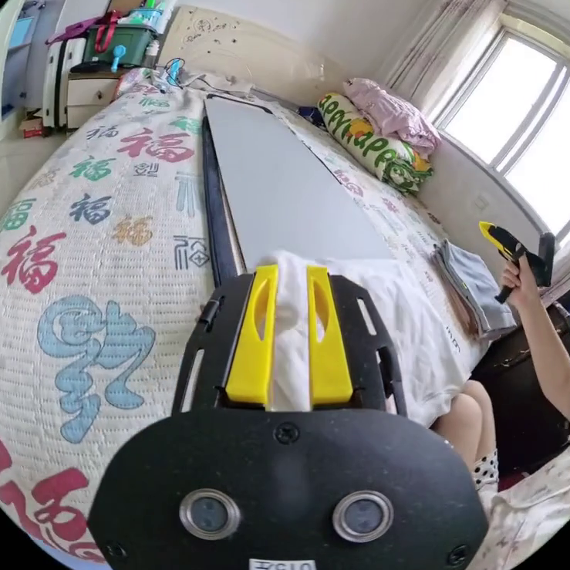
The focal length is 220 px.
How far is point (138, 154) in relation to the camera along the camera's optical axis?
461 millimetres

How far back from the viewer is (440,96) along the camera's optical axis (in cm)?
117.1

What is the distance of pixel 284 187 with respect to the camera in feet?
1.967

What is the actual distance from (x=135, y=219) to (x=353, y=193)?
0.844 metres

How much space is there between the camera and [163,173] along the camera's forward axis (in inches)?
17.93

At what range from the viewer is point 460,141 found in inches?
55.41

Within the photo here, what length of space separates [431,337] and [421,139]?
1.615 metres

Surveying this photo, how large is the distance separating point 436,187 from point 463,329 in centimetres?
145.2

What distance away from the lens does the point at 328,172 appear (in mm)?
851

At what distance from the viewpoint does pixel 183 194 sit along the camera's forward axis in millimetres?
442

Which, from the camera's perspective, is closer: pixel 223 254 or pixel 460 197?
pixel 223 254

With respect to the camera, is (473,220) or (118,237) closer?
(118,237)

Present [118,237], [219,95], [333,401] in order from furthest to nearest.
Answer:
[219,95] → [118,237] → [333,401]

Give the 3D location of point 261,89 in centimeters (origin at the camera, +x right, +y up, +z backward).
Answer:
(-25.9, 189.6, -156.8)

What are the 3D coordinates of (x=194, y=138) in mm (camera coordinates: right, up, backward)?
(-332, 515, -627)

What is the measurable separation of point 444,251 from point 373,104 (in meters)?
1.313

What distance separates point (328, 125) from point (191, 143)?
155.5 centimetres

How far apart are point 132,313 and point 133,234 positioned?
0.155 meters

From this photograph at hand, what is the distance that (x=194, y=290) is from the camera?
13.20 inches

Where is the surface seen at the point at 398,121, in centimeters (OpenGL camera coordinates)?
(81.0, 115.1, -113.3)

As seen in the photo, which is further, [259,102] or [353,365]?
[259,102]

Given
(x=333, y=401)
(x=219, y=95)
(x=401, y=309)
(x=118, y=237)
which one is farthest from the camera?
(x=219, y=95)

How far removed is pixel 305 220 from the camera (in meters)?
0.536
